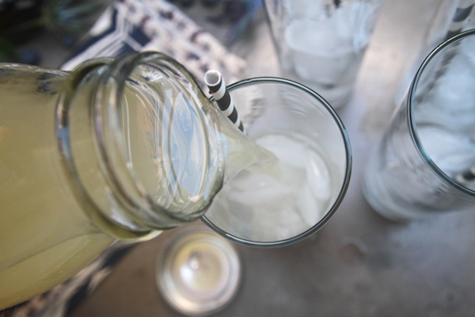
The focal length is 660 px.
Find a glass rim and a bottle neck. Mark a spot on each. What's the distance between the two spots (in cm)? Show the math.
Glass rim: pixel (343, 183), depth ≈ 27.5 cm
Bottle neck: pixel (139, 143), depth ≈ 26.1 cm
Offset across the image ≈ 8.5 cm
Depth offset = 27.5 - 26.1 = 1.4 cm
Straight-line distance = √(offset across the image² + depth offset²) = √(8.5² + 1.4²) = 8.6 cm
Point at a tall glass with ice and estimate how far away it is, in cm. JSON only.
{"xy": [291, 169], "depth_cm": 32.1}
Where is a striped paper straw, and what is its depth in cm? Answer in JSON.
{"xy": [222, 97], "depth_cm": 26.2}
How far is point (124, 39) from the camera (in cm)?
39.0
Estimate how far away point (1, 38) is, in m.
0.407
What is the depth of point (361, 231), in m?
0.362
